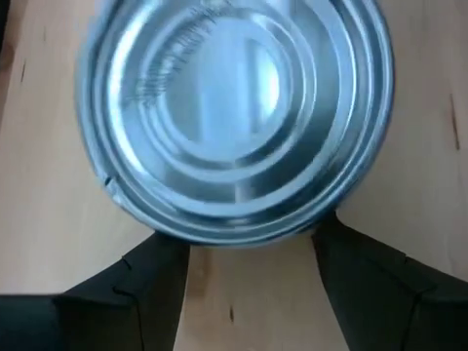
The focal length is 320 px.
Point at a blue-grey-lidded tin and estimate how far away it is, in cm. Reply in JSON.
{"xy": [235, 88], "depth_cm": 7.5}
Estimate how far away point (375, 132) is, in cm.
6.8
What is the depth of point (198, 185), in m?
0.075
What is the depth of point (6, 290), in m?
0.120
